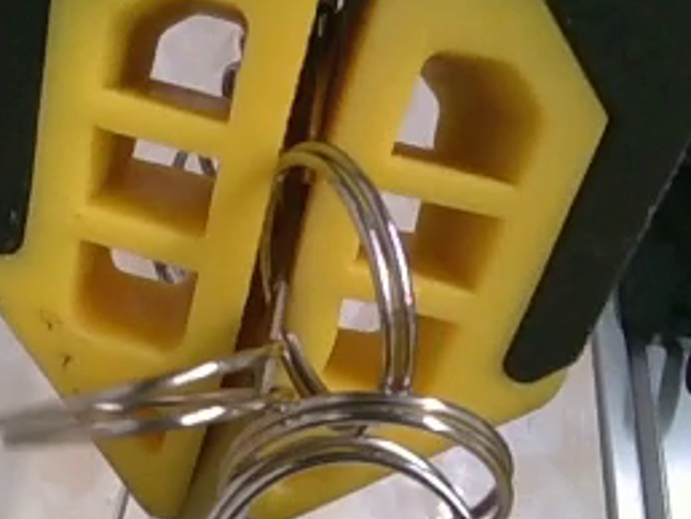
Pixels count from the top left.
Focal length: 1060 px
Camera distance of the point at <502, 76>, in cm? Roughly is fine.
8 centimeters
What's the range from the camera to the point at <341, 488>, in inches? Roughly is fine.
4 inches
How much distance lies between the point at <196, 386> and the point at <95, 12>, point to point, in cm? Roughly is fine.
4 centimeters
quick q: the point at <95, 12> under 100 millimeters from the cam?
Yes
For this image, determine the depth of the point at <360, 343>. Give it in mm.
97 millimeters
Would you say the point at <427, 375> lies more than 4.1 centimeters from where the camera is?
Yes
